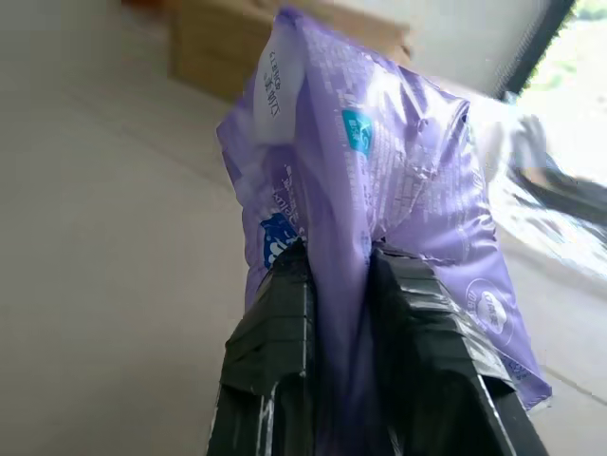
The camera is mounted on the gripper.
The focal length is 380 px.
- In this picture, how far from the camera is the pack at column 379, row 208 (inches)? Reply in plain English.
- 4 inches, roughly.
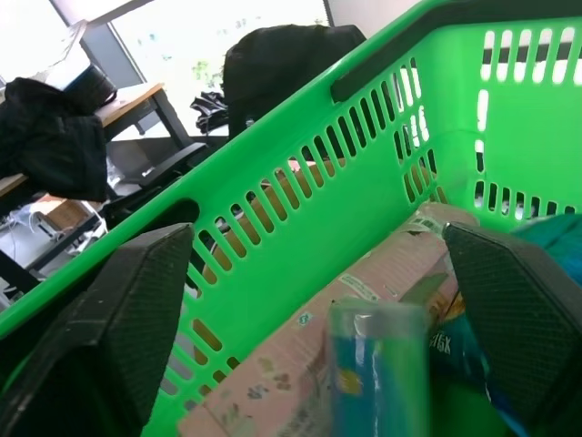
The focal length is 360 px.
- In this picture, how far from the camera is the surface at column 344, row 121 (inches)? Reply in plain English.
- 10 inches, roughly.
